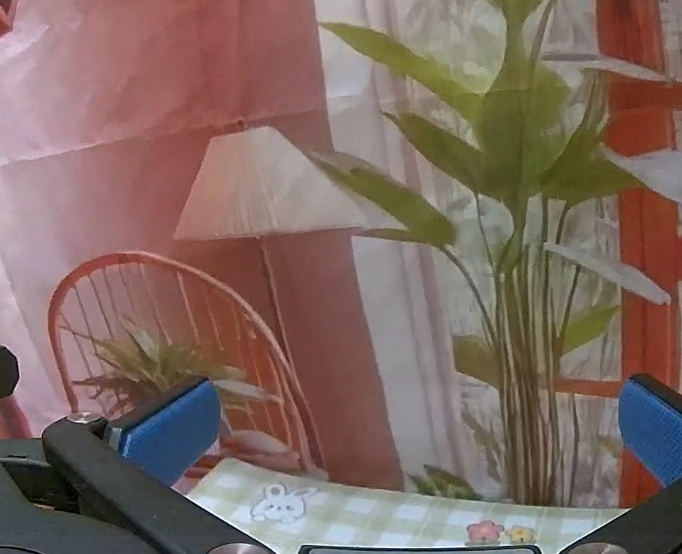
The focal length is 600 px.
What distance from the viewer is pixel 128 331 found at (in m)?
0.825

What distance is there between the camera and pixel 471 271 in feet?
2.085

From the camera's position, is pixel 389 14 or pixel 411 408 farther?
pixel 411 408

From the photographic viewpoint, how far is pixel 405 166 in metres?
0.618

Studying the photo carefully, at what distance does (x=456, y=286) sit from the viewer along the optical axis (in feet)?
2.128

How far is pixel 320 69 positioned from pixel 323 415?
43.1 centimetres

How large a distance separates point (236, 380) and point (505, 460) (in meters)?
0.361

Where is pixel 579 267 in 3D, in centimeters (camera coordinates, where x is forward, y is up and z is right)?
(59.2, 0.8, 24.0)

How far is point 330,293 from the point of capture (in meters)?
0.702

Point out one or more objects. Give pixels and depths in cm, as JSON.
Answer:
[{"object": "green checked tablecloth", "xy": [383, 516], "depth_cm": 71.0}]

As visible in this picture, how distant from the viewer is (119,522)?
2.80 inches

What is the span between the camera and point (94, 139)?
726 mm

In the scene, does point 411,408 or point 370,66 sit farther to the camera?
point 411,408

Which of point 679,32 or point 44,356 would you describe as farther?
point 44,356

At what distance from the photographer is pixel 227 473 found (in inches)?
33.33

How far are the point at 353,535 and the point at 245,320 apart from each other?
0.290m

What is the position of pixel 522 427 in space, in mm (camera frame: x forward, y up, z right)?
(686, -179, 208)

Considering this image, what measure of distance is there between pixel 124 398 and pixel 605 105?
2.498 ft
